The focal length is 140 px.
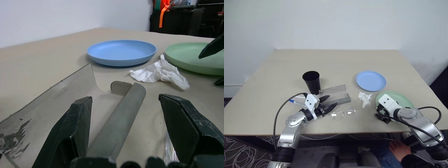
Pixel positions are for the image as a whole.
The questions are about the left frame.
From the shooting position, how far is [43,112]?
5.94 inches

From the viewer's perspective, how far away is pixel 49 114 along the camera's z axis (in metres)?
0.159

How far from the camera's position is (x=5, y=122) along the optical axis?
0.370 feet

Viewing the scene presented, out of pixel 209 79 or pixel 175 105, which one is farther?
pixel 209 79

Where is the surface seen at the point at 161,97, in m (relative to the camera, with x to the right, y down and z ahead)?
(0.038, 0.010, 0.106)

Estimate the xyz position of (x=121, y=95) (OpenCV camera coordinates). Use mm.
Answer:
(15, 17, 223)

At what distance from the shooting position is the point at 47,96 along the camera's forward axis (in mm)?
153

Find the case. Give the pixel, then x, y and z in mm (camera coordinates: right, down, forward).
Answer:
(119, 119), at (8, 37, 147)

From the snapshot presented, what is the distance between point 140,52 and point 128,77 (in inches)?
6.14

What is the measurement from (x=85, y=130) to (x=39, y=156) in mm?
28

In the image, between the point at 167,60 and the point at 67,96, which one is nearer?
the point at 67,96

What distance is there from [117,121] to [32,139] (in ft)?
0.300

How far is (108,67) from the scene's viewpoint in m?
0.335

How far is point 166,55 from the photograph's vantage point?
13.22 inches

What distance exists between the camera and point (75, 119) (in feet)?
0.223

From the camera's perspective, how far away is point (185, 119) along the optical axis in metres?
0.068

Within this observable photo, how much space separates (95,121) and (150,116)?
0.074 metres

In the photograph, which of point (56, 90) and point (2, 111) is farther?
point (2, 111)
